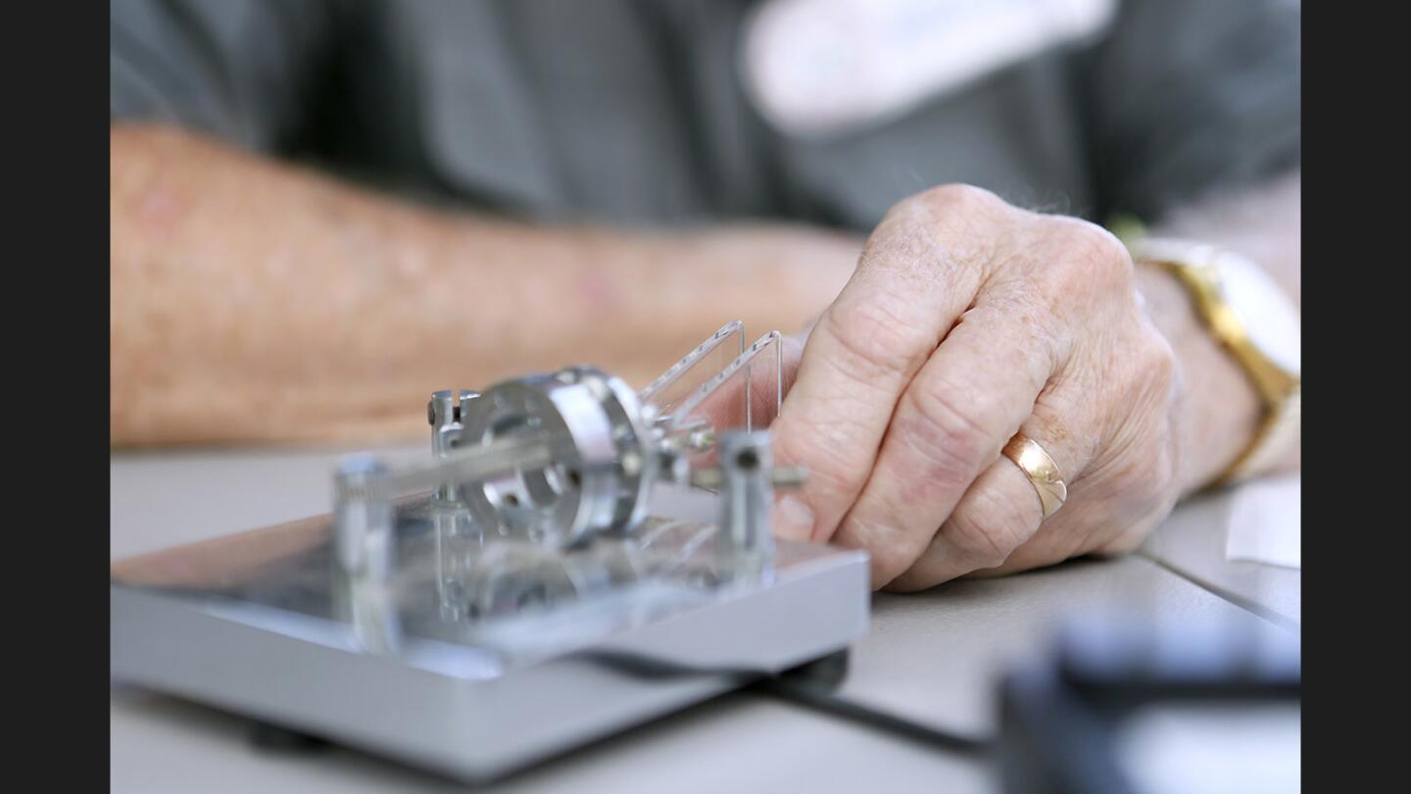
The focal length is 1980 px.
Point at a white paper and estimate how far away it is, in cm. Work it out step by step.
Location: (1267, 522)
Endpoints: (1257, 561), (1279, 477)
Span in pixels = √((1279 − 1257)² + (561 − 477)²) = 87 px
Physical span ≈ 2.4 cm
Depth = focal length × physical span ÷ span in pixels = 1980 × 2.4 ÷ 87 = 54.6 cm
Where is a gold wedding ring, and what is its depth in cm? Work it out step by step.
Location: (1038, 471)
Endpoints: (1015, 434), (1061, 506)
Span in pixels = √((1061 − 1015)² + (506 − 434)²) = 85 px
Physical span ≈ 2.0 cm
Depth = focal length × physical span ÷ span in pixels = 1980 × 2.0 ÷ 85 = 46.6 cm
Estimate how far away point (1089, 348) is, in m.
0.47
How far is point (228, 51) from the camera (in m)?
0.79
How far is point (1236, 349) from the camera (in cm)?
60.0
